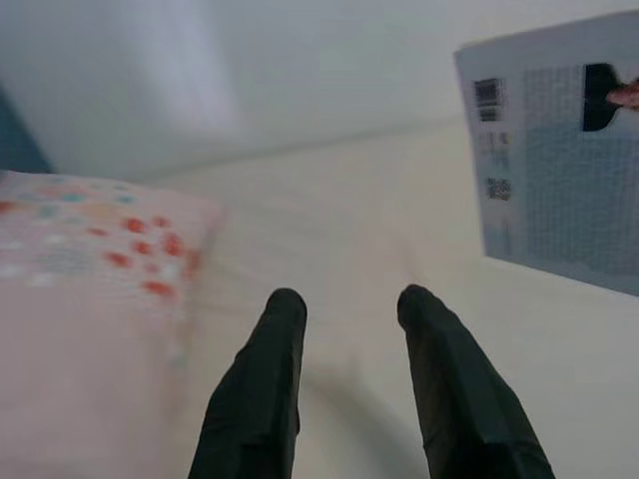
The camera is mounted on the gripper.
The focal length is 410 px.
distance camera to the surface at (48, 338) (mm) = 396
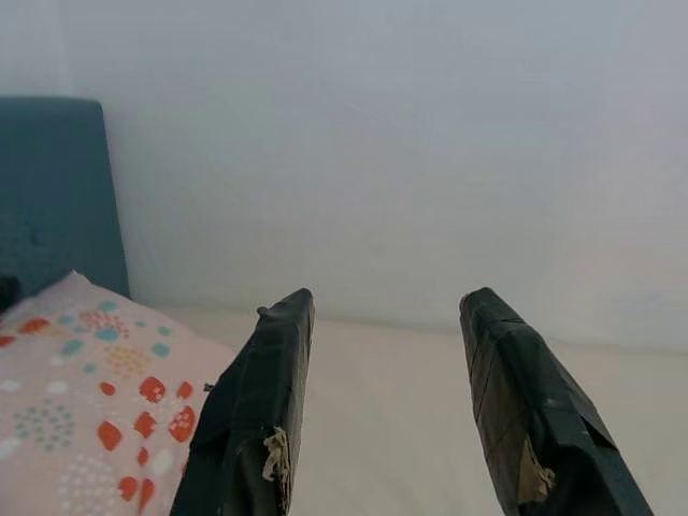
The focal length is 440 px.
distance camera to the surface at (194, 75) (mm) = 808
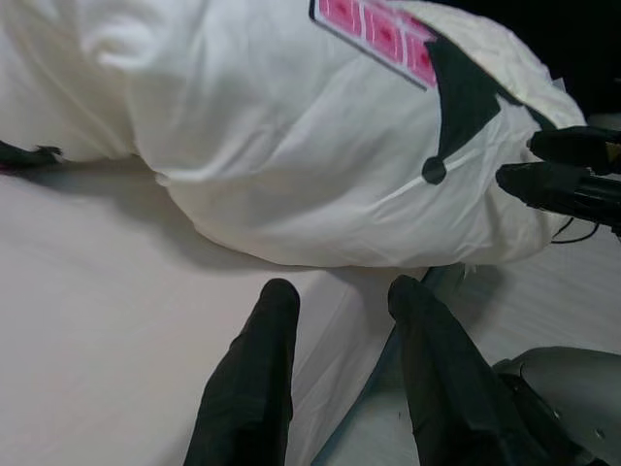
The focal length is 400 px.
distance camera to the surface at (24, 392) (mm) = 219
